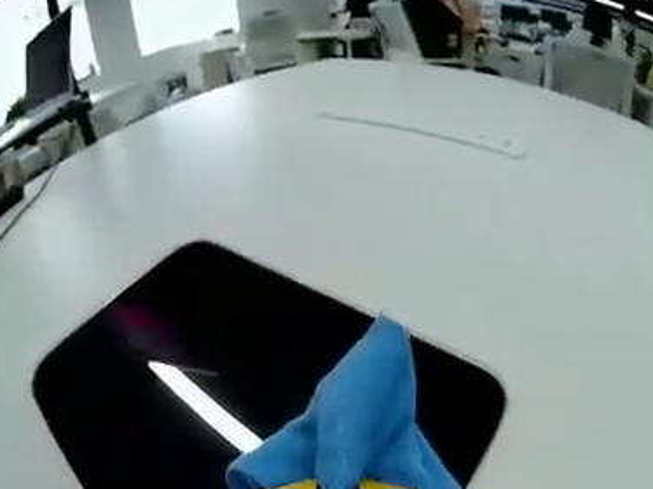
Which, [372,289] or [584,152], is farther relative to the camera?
[584,152]

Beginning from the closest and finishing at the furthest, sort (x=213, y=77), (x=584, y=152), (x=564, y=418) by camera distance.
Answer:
1. (x=564, y=418)
2. (x=584, y=152)
3. (x=213, y=77)

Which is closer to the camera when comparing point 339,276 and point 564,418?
point 564,418

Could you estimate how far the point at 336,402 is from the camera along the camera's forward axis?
11.1cm

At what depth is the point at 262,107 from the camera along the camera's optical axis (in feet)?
1.99

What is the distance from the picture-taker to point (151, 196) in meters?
0.35

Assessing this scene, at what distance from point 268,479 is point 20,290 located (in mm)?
308

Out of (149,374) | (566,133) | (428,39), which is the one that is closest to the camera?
(149,374)

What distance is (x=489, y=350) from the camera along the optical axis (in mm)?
166

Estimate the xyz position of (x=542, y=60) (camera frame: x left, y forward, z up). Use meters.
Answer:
(-1.020, 1.418, 0.956)

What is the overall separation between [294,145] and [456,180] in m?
0.19

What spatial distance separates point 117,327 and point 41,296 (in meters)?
0.12

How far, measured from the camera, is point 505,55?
2108 millimetres

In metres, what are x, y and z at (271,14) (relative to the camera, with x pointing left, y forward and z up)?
(0.544, 3.317, 2.455)

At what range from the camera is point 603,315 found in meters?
0.18

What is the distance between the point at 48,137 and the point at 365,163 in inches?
47.83

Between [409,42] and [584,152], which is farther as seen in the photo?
[409,42]

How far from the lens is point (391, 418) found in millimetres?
111

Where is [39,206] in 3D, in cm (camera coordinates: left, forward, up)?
(41.3, 42.0, 7.9)

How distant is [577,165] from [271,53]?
3.37 meters

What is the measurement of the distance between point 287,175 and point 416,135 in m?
0.18

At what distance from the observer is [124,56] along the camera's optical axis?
3713 millimetres

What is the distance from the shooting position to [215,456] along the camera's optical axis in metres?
0.13
